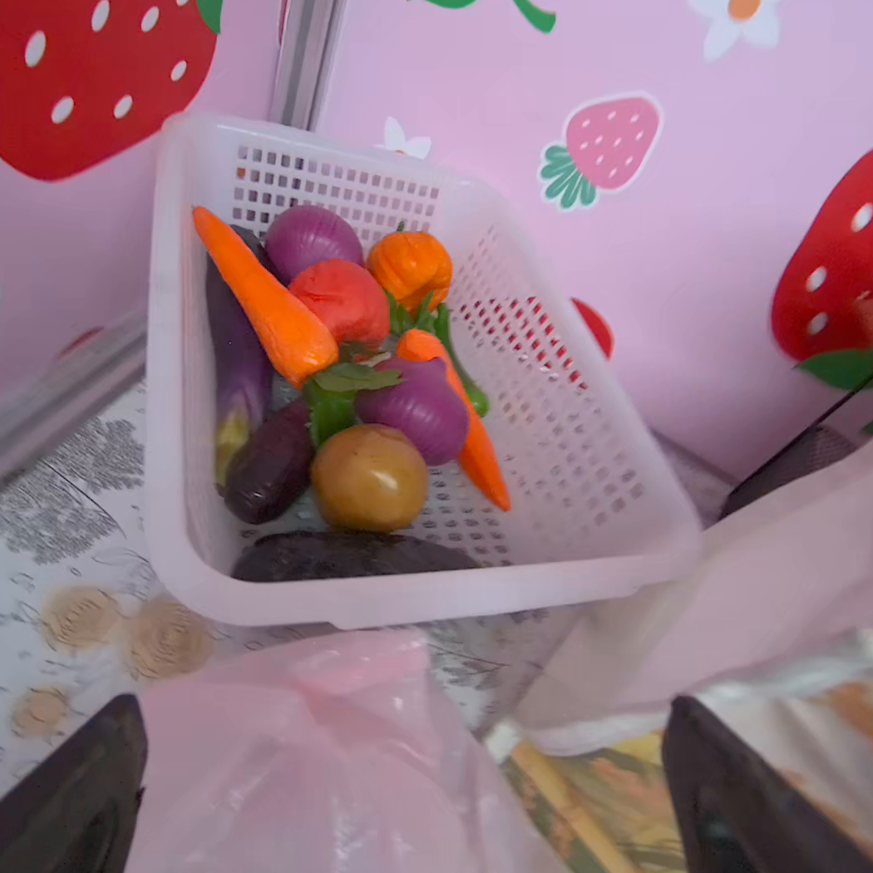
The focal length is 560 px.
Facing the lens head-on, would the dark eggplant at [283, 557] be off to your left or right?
right

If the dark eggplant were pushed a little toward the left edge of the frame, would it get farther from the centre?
yes

